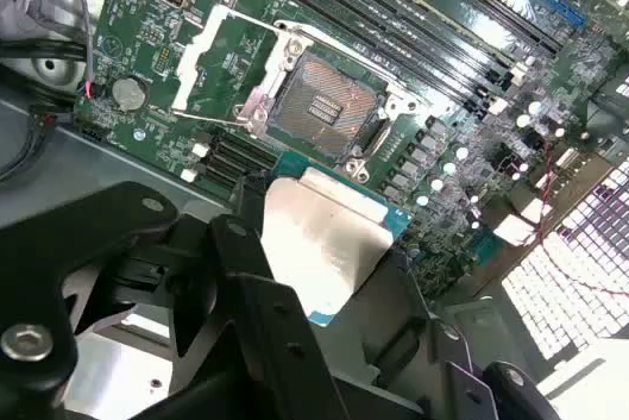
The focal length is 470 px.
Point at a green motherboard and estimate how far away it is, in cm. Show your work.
Pixel: (429, 93)
Edges: (96, 138), (585, 138)
Size in the image = 585 - 96 = 489 px
Actual size ≈ 31.8 cm
Depth = focal length · actual size / size in the image = 470 · 31.8 / 489 = 30.6 cm
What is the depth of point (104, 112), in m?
0.305
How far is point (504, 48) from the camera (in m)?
0.273
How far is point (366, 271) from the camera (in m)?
0.158
